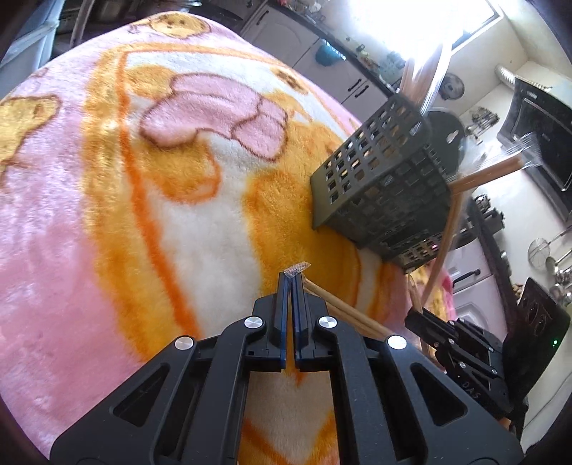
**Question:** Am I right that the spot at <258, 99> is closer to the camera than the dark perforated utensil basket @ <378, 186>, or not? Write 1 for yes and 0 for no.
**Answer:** 0

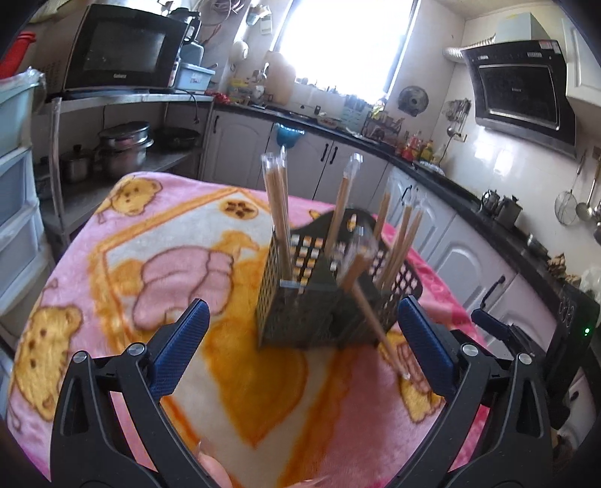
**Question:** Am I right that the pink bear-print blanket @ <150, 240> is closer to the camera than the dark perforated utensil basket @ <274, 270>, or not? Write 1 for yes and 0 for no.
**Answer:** 0

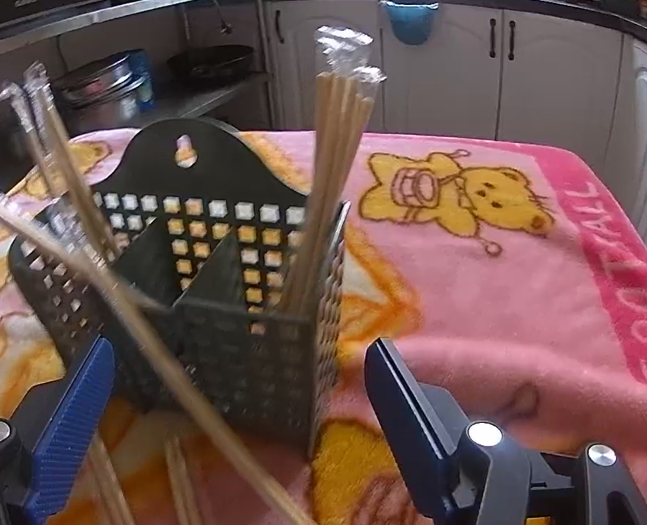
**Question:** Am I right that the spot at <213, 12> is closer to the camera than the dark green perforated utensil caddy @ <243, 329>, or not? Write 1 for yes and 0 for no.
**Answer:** 0

